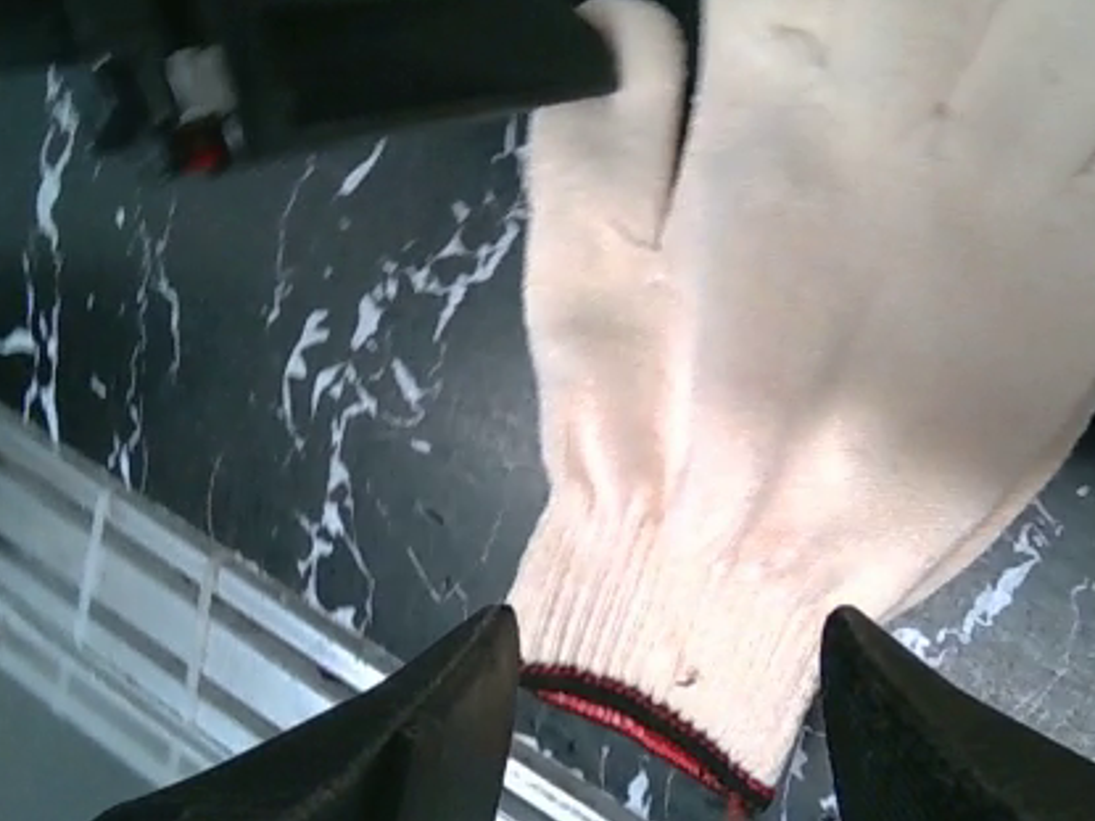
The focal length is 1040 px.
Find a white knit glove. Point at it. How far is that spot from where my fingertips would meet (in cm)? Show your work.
Where the fingertips would meet: pixel (670, 631), depth: about 14.9 cm
White knit glove: pixel (993, 133), depth: about 19.0 cm
Ahead = object depth - fingertip depth = 19.0 - 14.9 = 4.1 cm
Right of the fingertips: about 5.9 cm
Down from the fingertips: about -8.6 cm
Total distance = sqrt(ahead^2 + right^2 + down^2) = sqrt(4.1^2 + 5.9^2 + (-8.6)^2) = 11.2 cm
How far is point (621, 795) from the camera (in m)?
0.273
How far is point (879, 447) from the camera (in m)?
0.204
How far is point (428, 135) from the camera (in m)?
0.255
